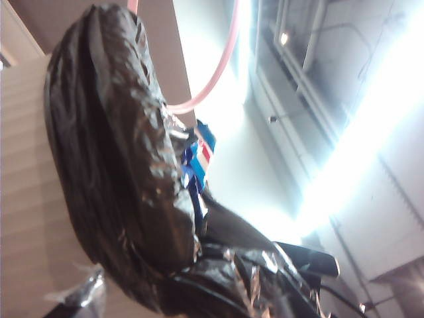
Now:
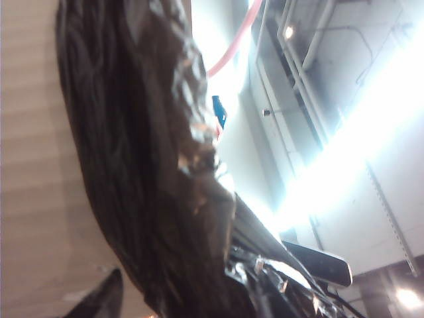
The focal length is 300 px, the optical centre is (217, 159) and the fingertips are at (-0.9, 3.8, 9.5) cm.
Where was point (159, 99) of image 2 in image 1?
[125, 150]
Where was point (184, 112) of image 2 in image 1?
[144, 158]
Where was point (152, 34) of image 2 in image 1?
[116, 101]
